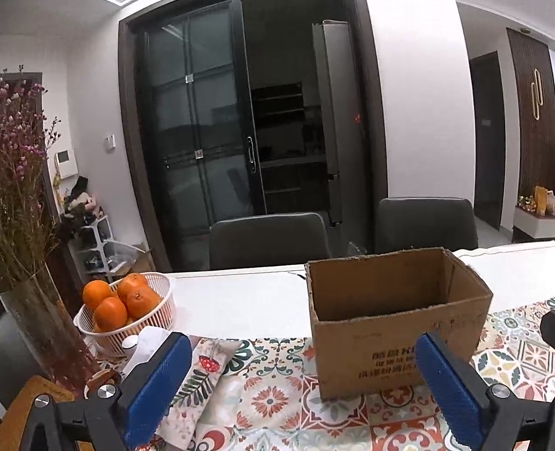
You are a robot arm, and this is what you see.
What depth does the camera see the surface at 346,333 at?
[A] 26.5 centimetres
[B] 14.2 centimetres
A
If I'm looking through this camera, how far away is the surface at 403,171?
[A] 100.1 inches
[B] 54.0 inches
B
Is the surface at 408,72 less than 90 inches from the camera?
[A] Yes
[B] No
A
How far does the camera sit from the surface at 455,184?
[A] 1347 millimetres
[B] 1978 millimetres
A
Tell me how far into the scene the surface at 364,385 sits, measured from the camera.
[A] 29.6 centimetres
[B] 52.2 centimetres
A
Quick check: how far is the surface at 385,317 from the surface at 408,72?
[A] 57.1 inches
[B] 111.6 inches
A
